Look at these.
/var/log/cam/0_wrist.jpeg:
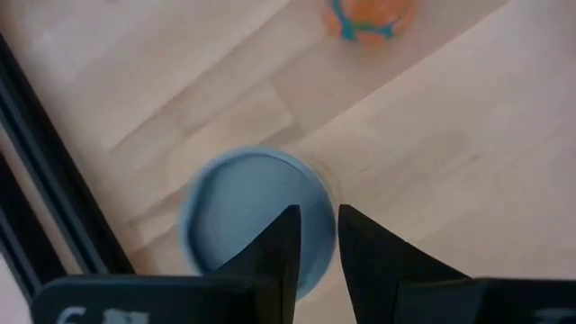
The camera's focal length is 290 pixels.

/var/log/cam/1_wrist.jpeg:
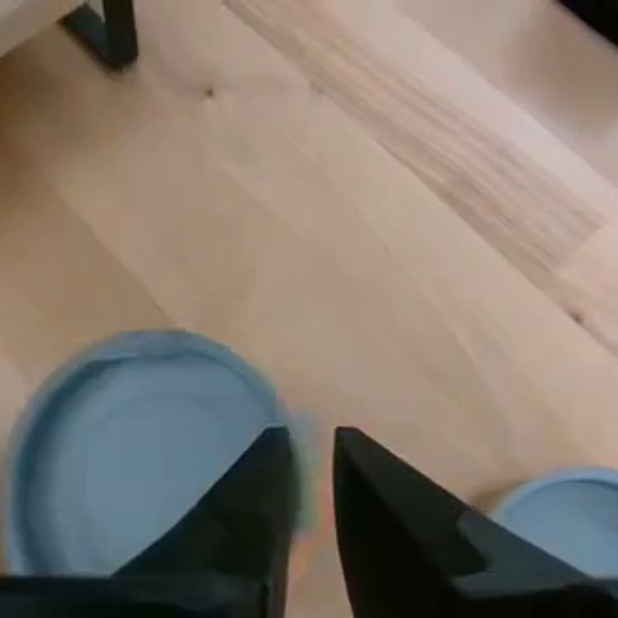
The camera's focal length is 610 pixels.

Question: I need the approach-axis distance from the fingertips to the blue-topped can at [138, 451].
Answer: ~2.6cm

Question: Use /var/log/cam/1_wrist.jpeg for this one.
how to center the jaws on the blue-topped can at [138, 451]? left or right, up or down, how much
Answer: 3.6cm left / 1.5cm down

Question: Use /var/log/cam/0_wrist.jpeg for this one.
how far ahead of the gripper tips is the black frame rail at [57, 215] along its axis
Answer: ~8.2cm

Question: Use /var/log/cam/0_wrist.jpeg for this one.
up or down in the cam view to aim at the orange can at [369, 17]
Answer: Up

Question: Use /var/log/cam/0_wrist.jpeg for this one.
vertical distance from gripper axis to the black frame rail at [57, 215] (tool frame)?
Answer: 4.8cm down

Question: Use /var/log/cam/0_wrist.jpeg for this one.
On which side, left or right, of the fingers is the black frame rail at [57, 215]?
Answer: Left

